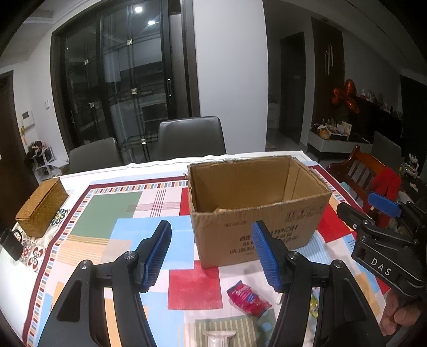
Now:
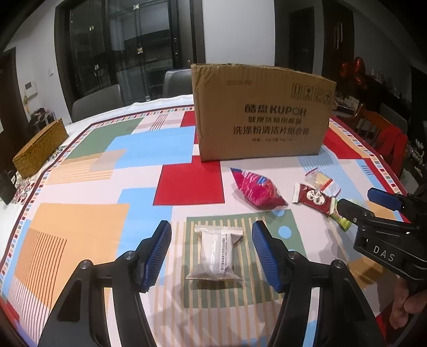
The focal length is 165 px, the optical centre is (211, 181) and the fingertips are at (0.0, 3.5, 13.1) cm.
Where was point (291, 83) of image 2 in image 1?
[286, 213]
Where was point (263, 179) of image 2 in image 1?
[252, 297]
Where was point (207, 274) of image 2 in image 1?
out of view
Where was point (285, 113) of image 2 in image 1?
[278, 233]
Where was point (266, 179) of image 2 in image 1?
[254, 297]
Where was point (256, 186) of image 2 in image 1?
[246, 303]
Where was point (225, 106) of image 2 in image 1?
[223, 240]
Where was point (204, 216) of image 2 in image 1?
[208, 318]
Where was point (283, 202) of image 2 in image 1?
[267, 305]
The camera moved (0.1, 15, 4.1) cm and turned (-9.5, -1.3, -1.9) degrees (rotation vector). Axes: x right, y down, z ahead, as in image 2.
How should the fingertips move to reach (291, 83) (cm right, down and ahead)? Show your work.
In image 1: (286, 213)
Lens distortion: too large to triangulate
Depth by eye ≈ 18.1 cm
Right of the camera ≈ 11.2 cm
Down from the camera ≈ -13.8 cm
From the fingertips = (right, down, depth) − fingertips = (11.2, -13.8, 18.1) − (0.0, 3.5, 13.1) = (11.2, -17.3, 5.0) cm
If I closed now, would that point be between the fingertips? no
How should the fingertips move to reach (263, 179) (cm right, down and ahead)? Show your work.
In image 1: (252, 297)
Lens distortion: too large to triangulate
Depth by eye ≈ 19.0 cm
Right of the camera ≈ 6.3 cm
Down from the camera ≈ -0.2 cm
From the fingertips = (right, down, depth) − fingertips = (6.3, -0.2, 19.0) − (0.0, 3.5, 13.1) = (6.3, -3.7, 5.9) cm
If I closed now, would that point be between the fingertips? no
